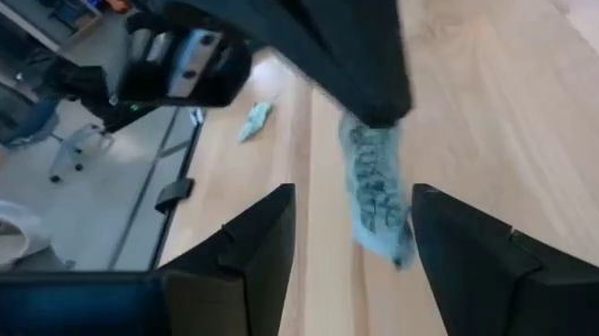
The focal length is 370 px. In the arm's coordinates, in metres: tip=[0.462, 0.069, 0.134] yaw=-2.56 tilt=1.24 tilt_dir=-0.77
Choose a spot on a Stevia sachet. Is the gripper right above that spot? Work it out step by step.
Stevia sachet: at (373, 181)
Where the gripper would land: (352, 197)
Gap right in the image: about 0.010 m
Gap up in the image: about -0.002 m
Image right, in the arm's axes = (cos(yaw), sin(yaw)) = (cos(-2.56), sin(-2.56)) = (-0.836, -0.549)
Image up, in the arm's axes = (-sin(yaw), cos(yaw)) = (0.549, -0.836)
Move = gap right * image right + gap up * image up = 0.010 * (-0.836, -0.549) + (-0.002) * (0.549, -0.836) = (-0.009, -0.004) m
Target = tip + move = (0.462, 0.069) + (-0.009, -0.004) = (0.453, 0.065) m
Length of the move = sqrt((-0.009)^2 + (-0.004)^2) = 0.010 m
Lined up (within 0.02 m)? 0.010 < 0.02, so yes
